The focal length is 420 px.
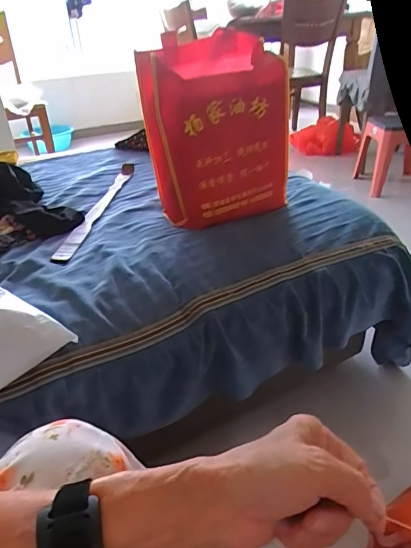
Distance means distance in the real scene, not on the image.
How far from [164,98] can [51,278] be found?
358 mm

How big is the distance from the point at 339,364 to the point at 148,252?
1.899ft

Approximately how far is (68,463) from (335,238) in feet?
2.035

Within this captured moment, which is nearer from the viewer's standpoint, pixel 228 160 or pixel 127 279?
pixel 127 279

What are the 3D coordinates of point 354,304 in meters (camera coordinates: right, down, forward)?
(0.262, 0.053, 0.737)

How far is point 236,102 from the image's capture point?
0.768m

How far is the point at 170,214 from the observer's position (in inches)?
34.74

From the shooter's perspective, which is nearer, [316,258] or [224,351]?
[224,351]

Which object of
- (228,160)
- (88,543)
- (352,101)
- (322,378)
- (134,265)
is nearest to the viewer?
(88,543)

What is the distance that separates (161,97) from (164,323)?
1.283ft

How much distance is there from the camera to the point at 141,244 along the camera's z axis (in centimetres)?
78.0

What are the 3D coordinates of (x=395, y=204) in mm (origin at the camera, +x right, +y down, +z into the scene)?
(949, -347, 2095)

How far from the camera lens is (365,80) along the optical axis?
93.08 inches

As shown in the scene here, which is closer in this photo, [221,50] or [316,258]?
[316,258]

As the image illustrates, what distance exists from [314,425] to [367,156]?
2.341 m

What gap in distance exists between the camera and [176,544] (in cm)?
24.7

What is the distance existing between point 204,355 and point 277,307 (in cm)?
14.2

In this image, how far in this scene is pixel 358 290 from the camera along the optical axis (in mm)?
744

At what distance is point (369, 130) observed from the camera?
2.249m

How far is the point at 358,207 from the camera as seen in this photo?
88.2 centimetres

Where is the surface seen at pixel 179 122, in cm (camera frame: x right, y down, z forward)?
(-4.5, -26.5, 73.6)

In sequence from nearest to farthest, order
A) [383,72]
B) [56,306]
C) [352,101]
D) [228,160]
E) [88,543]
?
[88,543], [56,306], [228,160], [383,72], [352,101]

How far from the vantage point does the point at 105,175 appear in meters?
1.130
